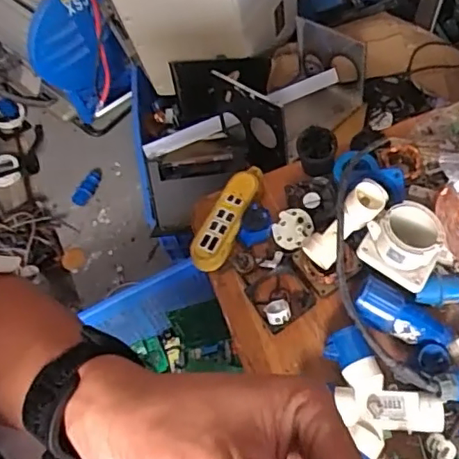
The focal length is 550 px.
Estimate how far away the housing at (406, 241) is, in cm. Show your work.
Edges: (427, 207), (384, 276)
True size ≈ 11.6 cm
Apparent size = sqrt((427 - 384)^2 + (276 - 207)^2) = 81 px
Depth = focal length * true size / apparent size = 550 * 11.6 / 81 = 78.8 cm
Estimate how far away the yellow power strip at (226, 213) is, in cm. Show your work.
Edges: (252, 167), (204, 273)
True size ≈ 19.1 cm
Apparent size = sqrt((252 - 204)^2 + (273 - 167)^2) = 116 px
Depth = focal length * true size / apparent size = 550 * 19.1 / 116 = 90.6 cm
